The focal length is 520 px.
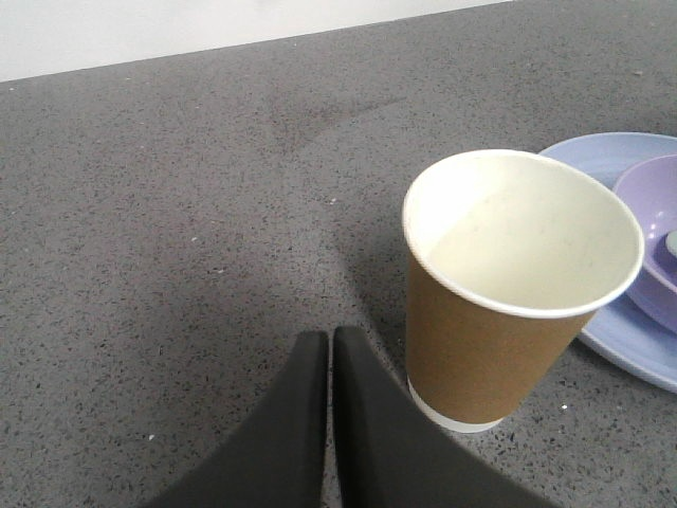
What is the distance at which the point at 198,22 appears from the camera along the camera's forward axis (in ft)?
1.783

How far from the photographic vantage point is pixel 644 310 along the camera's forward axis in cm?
30.3

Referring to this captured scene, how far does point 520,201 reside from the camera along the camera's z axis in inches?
9.36

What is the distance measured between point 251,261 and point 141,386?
0.335ft

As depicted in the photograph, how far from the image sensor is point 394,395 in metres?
0.087

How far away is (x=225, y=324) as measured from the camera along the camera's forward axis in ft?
1.041

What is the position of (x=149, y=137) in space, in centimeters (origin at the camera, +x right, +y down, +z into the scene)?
(-14.9, -7.9, 44.1)

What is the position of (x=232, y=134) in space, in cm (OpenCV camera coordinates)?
(-8.0, -8.0, 43.9)

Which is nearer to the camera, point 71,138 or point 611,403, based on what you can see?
point 611,403

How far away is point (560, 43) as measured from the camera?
53.1cm

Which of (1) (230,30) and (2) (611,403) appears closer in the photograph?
(2) (611,403)

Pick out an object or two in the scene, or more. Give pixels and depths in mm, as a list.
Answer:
- plate [624,343]: 300 mm
- cup [497,319]: 181 mm

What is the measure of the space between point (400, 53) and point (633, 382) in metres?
0.363

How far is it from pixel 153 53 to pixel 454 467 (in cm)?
56.6

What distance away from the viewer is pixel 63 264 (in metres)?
0.354

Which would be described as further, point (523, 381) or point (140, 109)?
point (140, 109)

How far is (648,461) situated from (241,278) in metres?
0.244

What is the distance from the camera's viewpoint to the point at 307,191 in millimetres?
393
